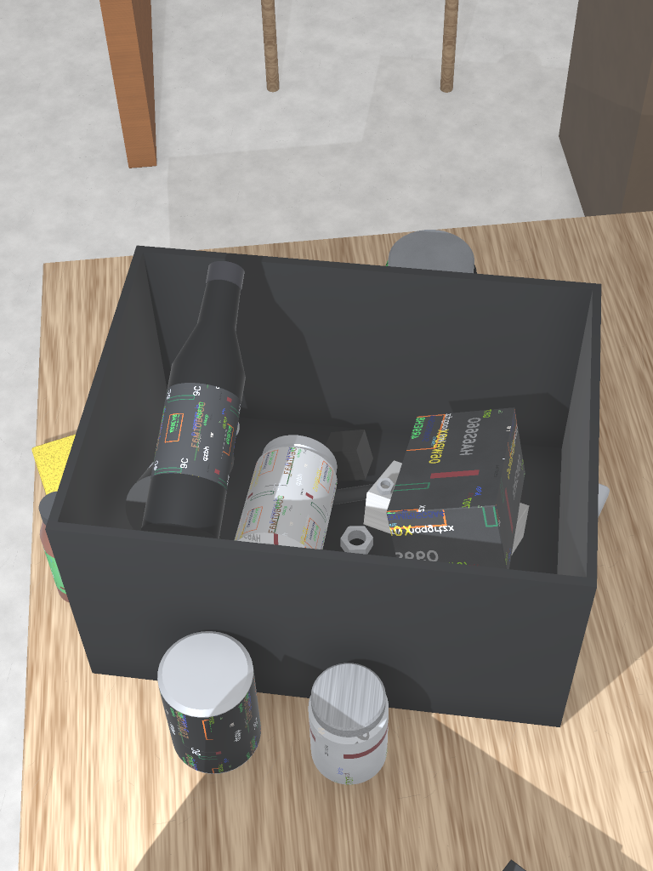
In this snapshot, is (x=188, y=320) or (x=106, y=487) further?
(x=188, y=320)

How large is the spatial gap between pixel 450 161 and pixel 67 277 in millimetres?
1483

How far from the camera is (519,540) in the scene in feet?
3.753

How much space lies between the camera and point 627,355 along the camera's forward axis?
1365 mm

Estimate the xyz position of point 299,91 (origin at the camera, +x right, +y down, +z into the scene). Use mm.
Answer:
(-59, -753, 2927)

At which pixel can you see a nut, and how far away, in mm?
[385,482], 1138 mm

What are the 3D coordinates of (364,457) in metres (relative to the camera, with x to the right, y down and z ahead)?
(0.035, 0.020, 1.249)

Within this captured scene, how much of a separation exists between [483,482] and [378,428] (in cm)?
26.5

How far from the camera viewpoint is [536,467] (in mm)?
1275

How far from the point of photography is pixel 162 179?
2757mm

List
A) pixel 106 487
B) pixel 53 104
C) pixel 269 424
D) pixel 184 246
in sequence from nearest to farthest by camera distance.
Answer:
pixel 106 487
pixel 269 424
pixel 184 246
pixel 53 104

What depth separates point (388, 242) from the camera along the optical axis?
4.836ft

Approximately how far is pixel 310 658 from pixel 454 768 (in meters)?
0.149

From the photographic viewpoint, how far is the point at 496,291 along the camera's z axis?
3.727ft

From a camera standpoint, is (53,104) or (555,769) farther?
(53,104)

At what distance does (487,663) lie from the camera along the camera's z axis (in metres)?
1.045

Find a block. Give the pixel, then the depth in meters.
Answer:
[350,454], 1.234 meters

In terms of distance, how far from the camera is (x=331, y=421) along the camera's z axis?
1.306 meters

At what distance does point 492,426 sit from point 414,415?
159 millimetres
